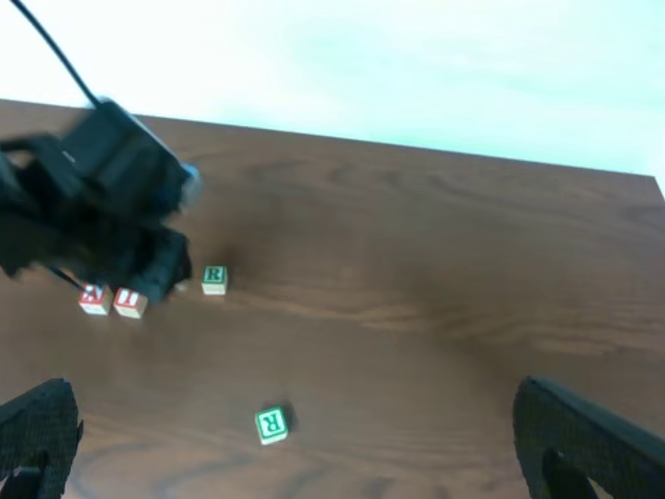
The distance separating the surface at (4, 280) and the surface at (63, 82) is roughly 15 in.
Checking the surface at (63, 82) against the surface at (133, 470), the farther from the camera turns out to be the surface at (63, 82).
From where the picture was taken, the surface at (581, 283) is about 27 in away.
The camera is separated from the surface at (424, 28) by 26 in.
The surface at (377, 377) is at a depth of 22 in.
Along the camera's viewing axis, the surface at (4, 280) is 23 in out.
Looking through the camera, the surface at (288, 68) is about 28 in away.
